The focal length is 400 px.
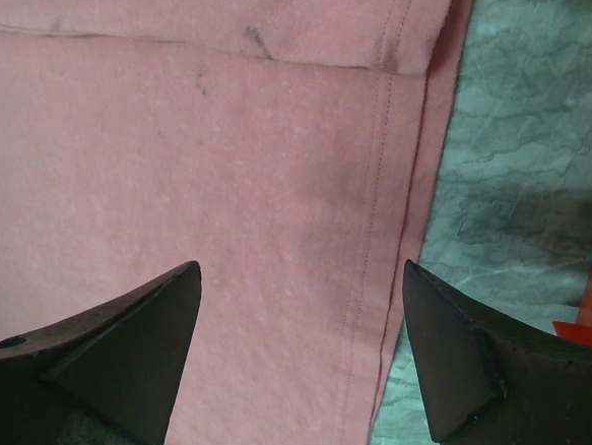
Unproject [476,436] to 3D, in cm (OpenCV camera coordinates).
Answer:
(3.7, 4.4, 7.9)

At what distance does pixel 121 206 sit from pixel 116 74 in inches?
2.90

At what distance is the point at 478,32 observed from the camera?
0.15m

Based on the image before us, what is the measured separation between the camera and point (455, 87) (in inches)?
6.23

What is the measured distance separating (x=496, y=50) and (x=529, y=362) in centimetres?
13.2

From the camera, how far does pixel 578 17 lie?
0.14 metres

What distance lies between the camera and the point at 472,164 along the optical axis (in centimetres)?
16.5

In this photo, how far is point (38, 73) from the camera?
226 millimetres

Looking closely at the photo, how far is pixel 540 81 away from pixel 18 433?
0.18 m

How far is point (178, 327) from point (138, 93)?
0.447 feet

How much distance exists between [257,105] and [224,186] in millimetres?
46

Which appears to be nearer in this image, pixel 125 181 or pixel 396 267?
pixel 396 267

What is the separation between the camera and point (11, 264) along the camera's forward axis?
29.1cm

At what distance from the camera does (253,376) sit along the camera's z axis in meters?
0.25

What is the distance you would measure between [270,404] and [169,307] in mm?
163

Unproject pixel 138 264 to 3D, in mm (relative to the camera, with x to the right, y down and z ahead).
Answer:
(-97, 26, 249)

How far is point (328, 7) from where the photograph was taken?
16.4 centimetres

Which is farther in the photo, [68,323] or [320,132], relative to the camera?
[320,132]

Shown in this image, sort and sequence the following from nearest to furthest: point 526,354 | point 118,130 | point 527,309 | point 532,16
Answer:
point 526,354
point 532,16
point 527,309
point 118,130

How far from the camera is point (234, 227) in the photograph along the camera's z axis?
0.709 ft

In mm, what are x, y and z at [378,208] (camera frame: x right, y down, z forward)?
(39, -6, 185)

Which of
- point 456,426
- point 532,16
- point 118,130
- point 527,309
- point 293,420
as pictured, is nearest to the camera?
point 456,426

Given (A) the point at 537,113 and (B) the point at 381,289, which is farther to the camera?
(B) the point at 381,289
